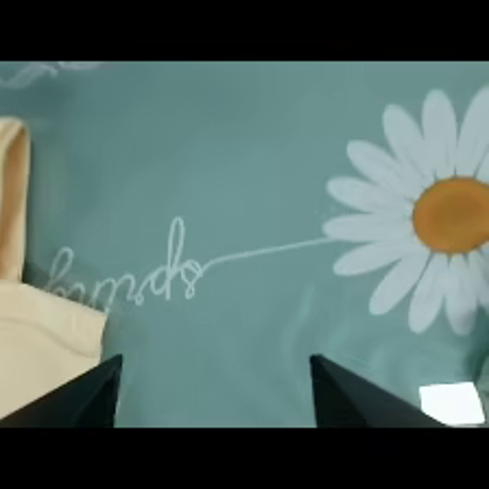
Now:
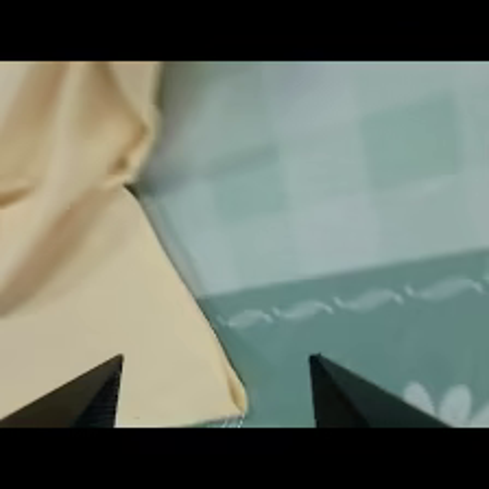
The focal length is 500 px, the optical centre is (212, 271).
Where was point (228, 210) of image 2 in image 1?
out of view
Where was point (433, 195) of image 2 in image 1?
out of view
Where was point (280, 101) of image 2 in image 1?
out of view
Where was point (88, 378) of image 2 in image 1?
on the gripper
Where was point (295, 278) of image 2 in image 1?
out of view
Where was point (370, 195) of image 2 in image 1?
out of view
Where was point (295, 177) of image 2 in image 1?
out of view
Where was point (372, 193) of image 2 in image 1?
out of view
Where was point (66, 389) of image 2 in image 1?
on the gripper
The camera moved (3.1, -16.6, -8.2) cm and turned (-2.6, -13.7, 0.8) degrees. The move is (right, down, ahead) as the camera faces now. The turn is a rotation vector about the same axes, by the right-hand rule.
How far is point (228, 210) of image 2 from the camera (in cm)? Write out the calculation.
Same point in image 1: out of view, so can't triangulate
Depth ≈ 29.4 cm
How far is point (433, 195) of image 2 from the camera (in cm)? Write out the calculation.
Same point in image 1: out of view, so can't triangulate
Depth ≈ 24.9 cm
